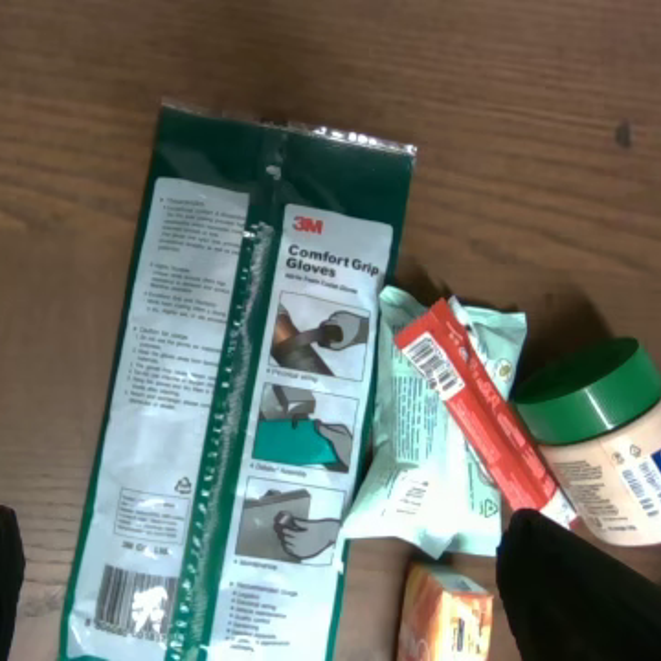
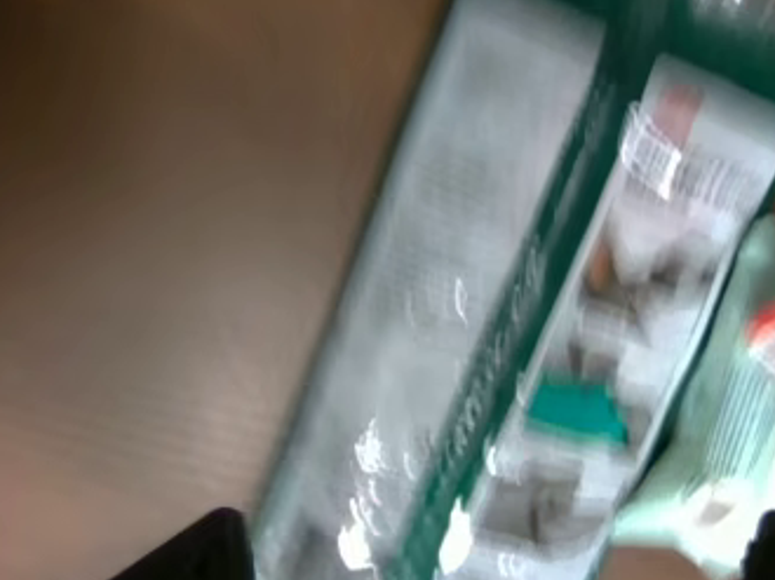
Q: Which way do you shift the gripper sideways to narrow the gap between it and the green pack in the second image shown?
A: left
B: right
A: B
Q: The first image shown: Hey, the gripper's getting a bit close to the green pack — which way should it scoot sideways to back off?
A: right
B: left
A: A
